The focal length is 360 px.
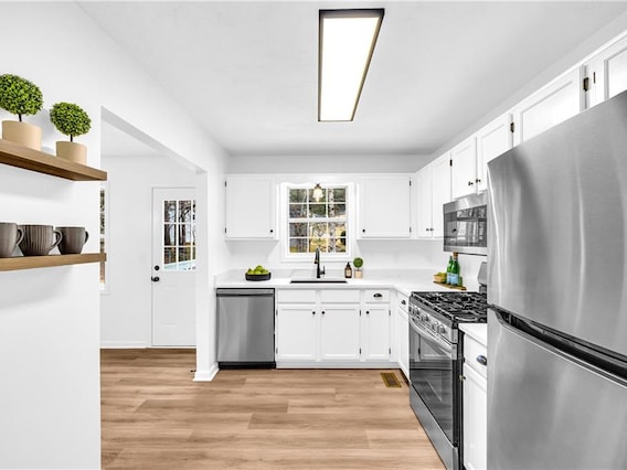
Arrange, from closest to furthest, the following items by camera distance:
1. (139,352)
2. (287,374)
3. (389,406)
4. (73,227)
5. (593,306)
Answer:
(593,306)
(73,227)
(389,406)
(287,374)
(139,352)

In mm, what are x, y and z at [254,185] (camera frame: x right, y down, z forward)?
(-720, -598, 4382)

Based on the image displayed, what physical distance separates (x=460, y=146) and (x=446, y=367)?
1728 millimetres

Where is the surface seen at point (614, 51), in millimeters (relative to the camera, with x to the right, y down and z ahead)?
(1076, -658, 1304)

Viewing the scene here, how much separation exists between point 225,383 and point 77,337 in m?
2.16

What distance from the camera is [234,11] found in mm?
1745

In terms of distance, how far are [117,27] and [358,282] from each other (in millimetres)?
3154

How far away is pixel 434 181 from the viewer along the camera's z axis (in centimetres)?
363

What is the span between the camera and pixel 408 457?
233 cm

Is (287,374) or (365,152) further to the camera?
(365,152)

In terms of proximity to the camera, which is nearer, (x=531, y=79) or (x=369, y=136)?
(x=531, y=79)

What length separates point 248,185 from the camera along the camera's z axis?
4.38m

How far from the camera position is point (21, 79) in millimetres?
1261

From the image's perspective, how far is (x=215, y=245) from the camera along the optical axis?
3999mm

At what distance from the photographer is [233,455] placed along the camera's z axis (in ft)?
7.74

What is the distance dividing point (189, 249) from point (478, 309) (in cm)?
365

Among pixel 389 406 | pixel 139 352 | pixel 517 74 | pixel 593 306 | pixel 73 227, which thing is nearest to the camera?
pixel 593 306

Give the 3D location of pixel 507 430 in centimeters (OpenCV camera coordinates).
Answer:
(60, 60, 112)

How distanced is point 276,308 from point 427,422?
1907 mm

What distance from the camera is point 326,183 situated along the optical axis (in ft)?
14.7

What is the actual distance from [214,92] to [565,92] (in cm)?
218

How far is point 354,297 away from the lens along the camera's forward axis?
155 inches

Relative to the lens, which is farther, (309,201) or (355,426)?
(309,201)
